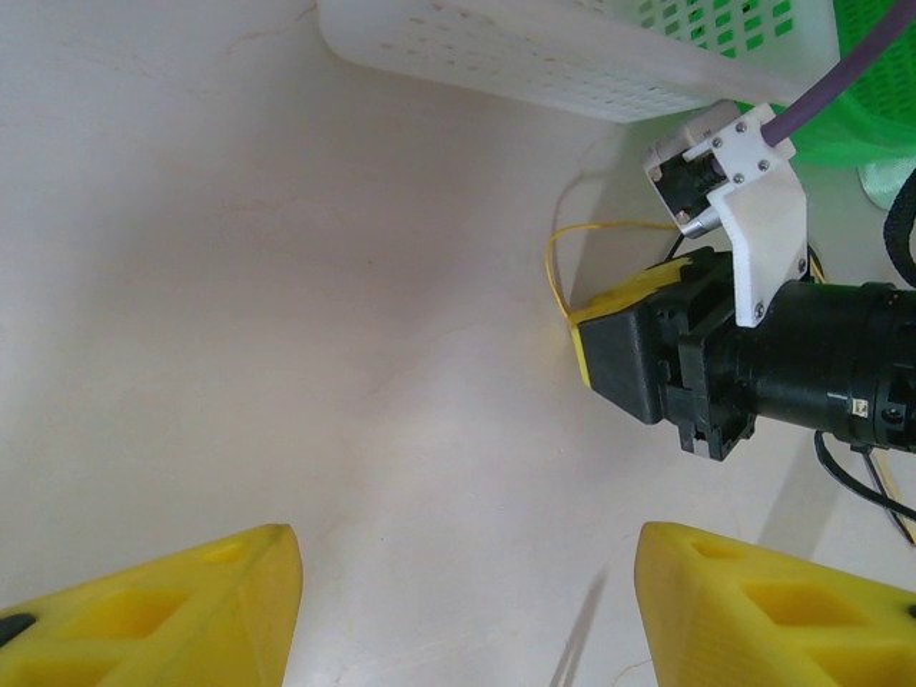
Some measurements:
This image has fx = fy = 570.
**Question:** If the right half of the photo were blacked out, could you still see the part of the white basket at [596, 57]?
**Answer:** no

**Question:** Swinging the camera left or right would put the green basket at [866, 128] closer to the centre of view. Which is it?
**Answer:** right

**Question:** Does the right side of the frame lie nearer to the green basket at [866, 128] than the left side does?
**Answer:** yes

